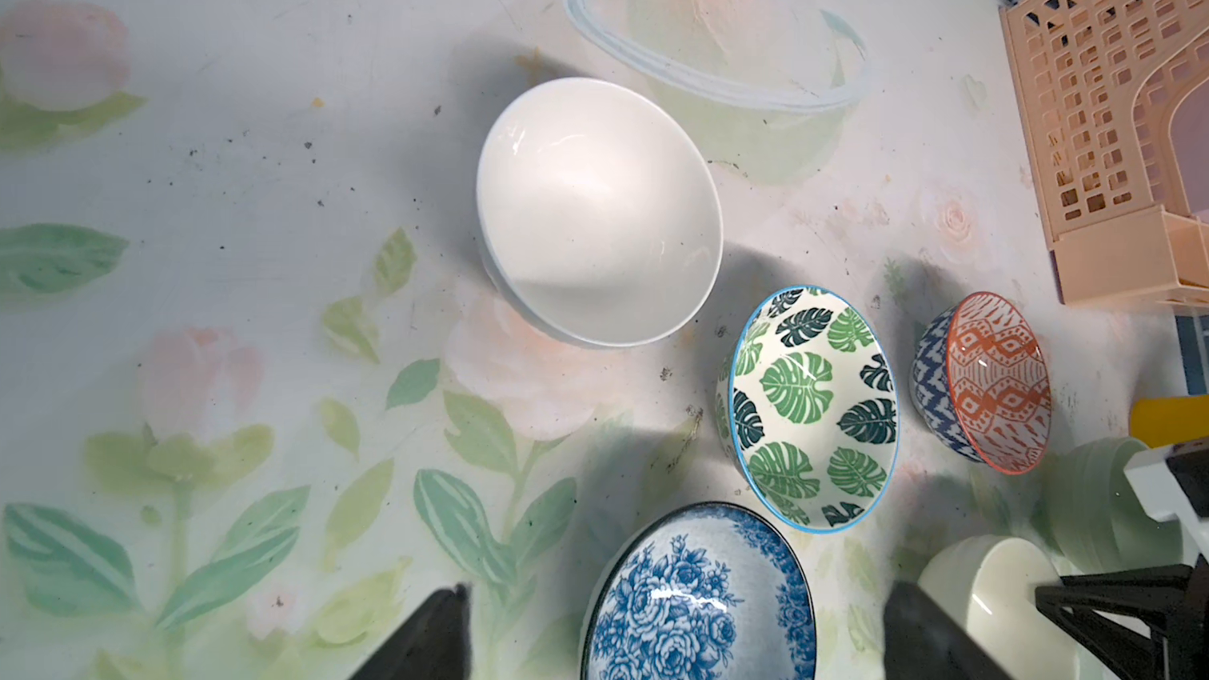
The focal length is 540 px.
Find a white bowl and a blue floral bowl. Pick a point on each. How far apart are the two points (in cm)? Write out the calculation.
White bowl: pixel (1040, 656), depth ≈ 36.0 cm
Blue floral bowl: pixel (700, 632), depth ≈ 27.4 cm
Offset in the image plane ≈ 24.3 cm
Depth offset = 36.0 - 27.4 = 8.6 cm
Total distance = sqrt(offset in the image plane^2 + depth offset^2) = sqrt(24.3^2 + 8.6^2) = 25.8 cm
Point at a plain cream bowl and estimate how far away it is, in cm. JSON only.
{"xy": [598, 199], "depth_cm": 29.0}
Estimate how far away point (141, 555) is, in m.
0.19
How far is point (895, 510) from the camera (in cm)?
37.5
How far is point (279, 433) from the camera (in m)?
0.22
